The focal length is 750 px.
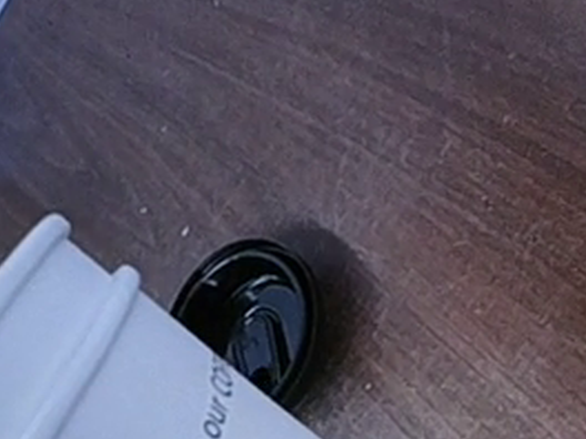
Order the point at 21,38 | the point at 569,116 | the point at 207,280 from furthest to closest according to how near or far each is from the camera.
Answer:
the point at 21,38 → the point at 207,280 → the point at 569,116

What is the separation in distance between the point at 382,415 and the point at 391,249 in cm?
7.0

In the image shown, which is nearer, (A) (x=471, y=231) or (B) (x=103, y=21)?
(A) (x=471, y=231)

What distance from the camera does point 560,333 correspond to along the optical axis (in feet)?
0.87

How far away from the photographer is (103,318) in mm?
102

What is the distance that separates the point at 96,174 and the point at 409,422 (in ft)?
0.88

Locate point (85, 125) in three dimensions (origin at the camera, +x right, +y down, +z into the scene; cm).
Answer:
(-13.8, -6.4, 49.0)

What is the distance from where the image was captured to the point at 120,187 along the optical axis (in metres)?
0.44

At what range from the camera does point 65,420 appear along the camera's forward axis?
0.302 feet

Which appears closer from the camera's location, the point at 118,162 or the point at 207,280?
the point at 207,280

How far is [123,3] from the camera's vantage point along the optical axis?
506mm

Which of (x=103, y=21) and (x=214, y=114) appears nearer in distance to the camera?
(x=214, y=114)

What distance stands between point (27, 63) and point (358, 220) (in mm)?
357

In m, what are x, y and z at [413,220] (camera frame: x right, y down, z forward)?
(0.051, 0.000, 0.319)

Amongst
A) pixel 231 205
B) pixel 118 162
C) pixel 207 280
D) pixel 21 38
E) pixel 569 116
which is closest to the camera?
pixel 569 116

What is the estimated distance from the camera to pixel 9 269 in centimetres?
9.8

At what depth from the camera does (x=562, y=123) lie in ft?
0.95

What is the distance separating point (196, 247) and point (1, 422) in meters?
0.30

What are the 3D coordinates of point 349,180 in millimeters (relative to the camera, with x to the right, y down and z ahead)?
(26, -18, 346)

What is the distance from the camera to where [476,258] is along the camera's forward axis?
0.973 feet

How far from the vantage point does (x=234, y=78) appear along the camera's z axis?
1.357 feet

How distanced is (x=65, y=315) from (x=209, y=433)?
0.089 ft

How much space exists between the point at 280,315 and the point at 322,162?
0.07 meters
